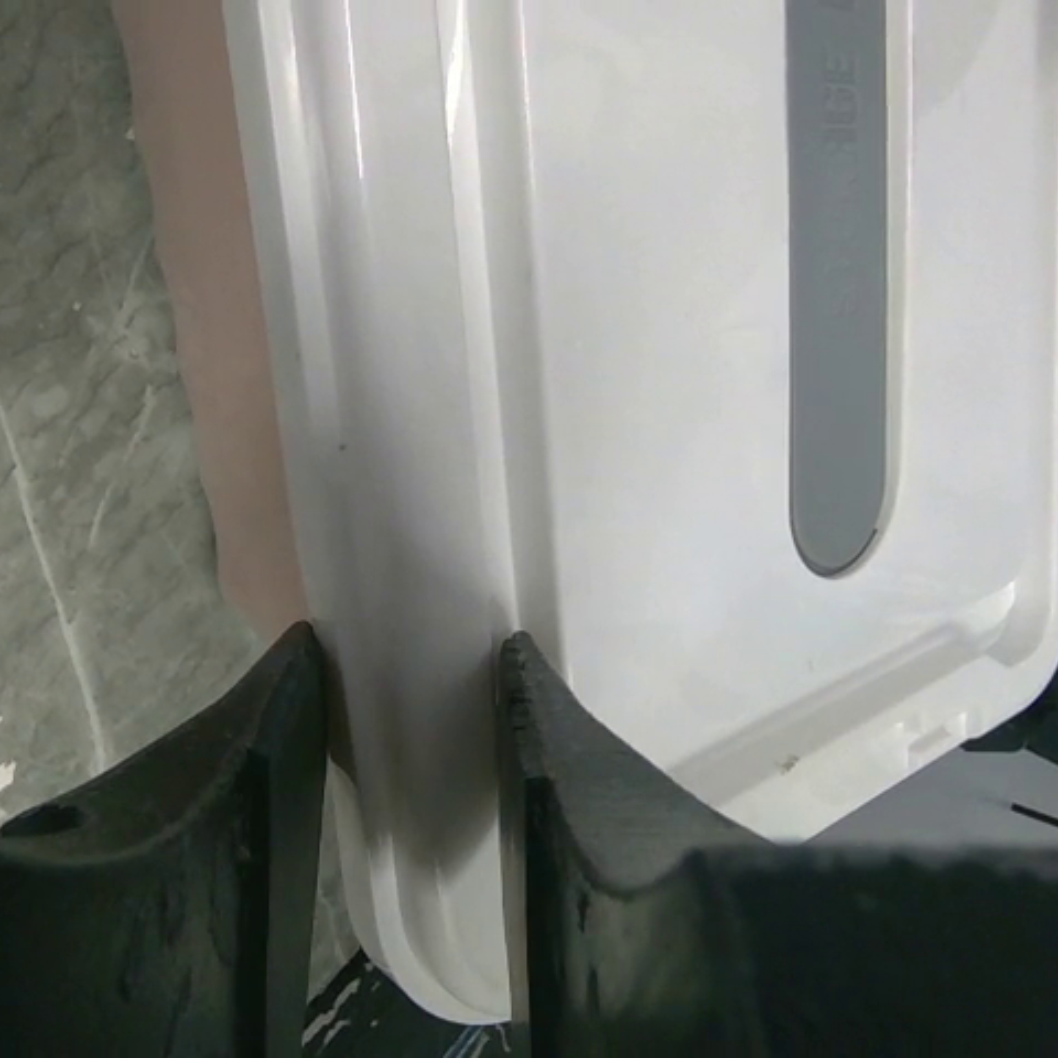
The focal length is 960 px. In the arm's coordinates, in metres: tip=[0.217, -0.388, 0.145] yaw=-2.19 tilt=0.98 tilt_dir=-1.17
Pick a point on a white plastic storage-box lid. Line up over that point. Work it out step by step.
White plastic storage-box lid: pixel (671, 236)
Where the gripper would land: (419, 646)
Error right in the image ≈ 0.040 m
Error up in the image ≈ 0.066 m
Image right, in the arm's axes = (cos(yaw), sin(yaw)) = (cos(-2.19), sin(-2.19)) = (-0.580, -0.814)
Image up, in the arm's axes = (-sin(yaw), cos(yaw)) = (0.814, -0.580)
Move = error right × image right + error up × image up = 0.040 × (-0.580, -0.814) + 0.066 × (0.814, -0.580) = (0.031, -0.071) m
Target = tip + move = (0.217, -0.388) + (0.031, -0.071) = (0.248, -0.459) m
Length of the move = √(0.031² + (-0.071)²) = 0.077 m
Already lined up (within 0.02 m)? 0.077 ≥ 0.02, so no
